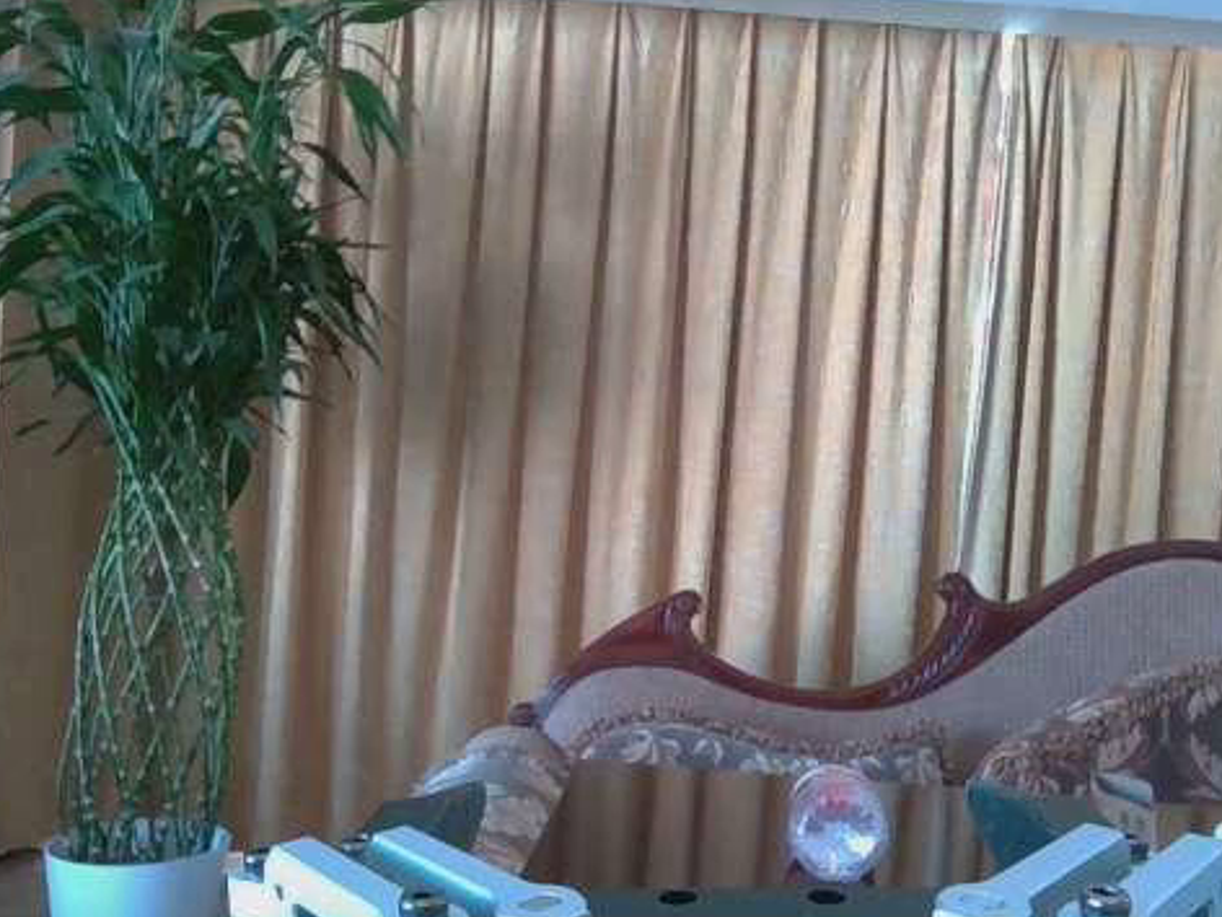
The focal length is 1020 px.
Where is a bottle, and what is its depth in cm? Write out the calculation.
Position in the image: (834, 817)
Edges: (788, 825), (889, 825)
Span in the image = 889 - 788 = 101 px
True span ~ 6.4 cm
Distance = focal length * true span / span in the image = 1020 * 6.4 / 101 = 64.6 cm
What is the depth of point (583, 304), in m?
2.626
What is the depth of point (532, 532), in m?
2.658
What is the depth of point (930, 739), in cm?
192.9
